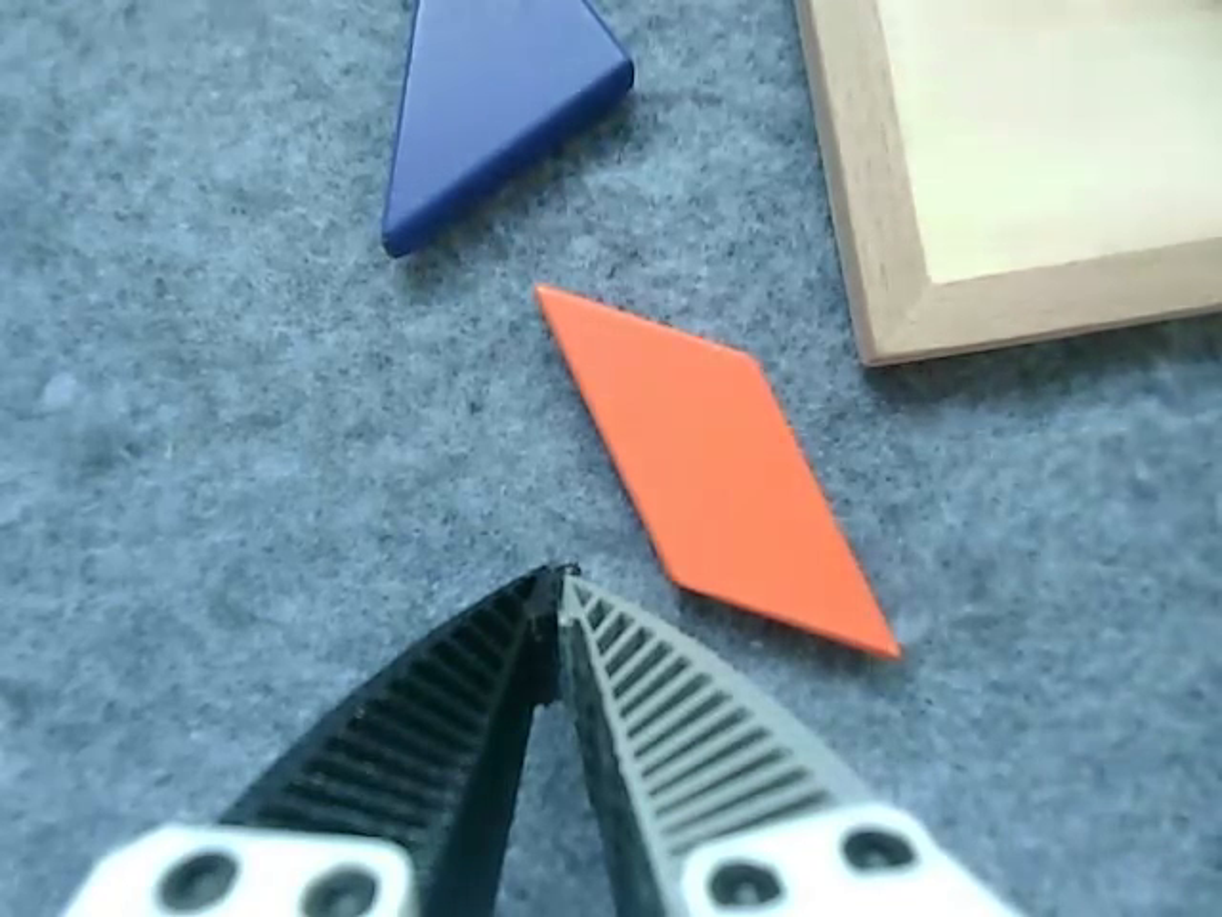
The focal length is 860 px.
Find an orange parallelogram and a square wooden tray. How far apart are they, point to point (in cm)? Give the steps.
Orange parallelogram: at (716, 469), depth ≈ 12.3 cm
Square wooden tray: at (869, 213), depth ≈ 12.4 cm
Difference across the image ≈ 4.3 cm
Depth difference = 12.4 - 12.3 = 0.1 cm
Straight-line distance = sqrt(difference across the image^2 + depth difference^2) = sqrt(4.3^2 + 0.1^2) = 4.3 cm
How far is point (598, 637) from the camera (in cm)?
10.6
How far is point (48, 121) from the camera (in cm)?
13.8
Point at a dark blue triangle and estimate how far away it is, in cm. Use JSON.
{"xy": [487, 106], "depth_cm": 12.7}
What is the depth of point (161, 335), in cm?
13.6
